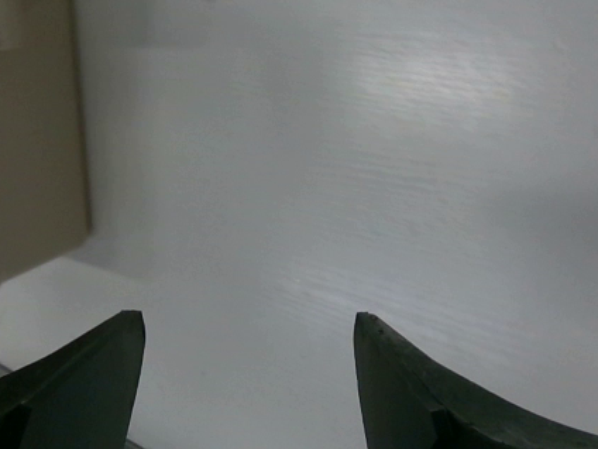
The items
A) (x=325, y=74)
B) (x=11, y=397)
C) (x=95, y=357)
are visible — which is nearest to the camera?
(x=11, y=397)

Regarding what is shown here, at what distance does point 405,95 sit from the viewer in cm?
29.7

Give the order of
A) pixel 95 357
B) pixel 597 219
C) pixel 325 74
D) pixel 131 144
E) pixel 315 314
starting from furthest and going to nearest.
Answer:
pixel 131 144 → pixel 315 314 → pixel 325 74 → pixel 597 219 → pixel 95 357

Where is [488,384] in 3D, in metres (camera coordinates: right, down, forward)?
(0.105, 0.089, 0.307)

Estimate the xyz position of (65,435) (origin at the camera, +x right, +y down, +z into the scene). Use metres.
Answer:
(-0.040, 0.036, 0.091)

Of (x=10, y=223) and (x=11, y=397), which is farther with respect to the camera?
(x=10, y=223)

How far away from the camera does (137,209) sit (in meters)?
0.426

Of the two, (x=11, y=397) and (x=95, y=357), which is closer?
(x=11, y=397)

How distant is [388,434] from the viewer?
0.103m

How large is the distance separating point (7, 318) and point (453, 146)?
508mm

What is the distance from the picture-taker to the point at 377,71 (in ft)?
0.993

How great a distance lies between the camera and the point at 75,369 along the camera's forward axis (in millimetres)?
97

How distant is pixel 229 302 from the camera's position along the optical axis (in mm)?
397

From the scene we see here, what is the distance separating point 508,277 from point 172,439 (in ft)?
1.066

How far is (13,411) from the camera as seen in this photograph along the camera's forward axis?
0.077 metres

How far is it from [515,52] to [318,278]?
168mm

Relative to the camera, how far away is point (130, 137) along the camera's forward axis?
41.3 cm

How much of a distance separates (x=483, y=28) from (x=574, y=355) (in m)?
0.166

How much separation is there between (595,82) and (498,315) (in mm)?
121

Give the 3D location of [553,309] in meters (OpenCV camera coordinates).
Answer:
(0.127, 0.043, 0.281)

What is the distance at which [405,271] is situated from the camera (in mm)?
319

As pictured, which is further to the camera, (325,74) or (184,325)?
(184,325)

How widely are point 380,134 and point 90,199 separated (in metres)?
0.263
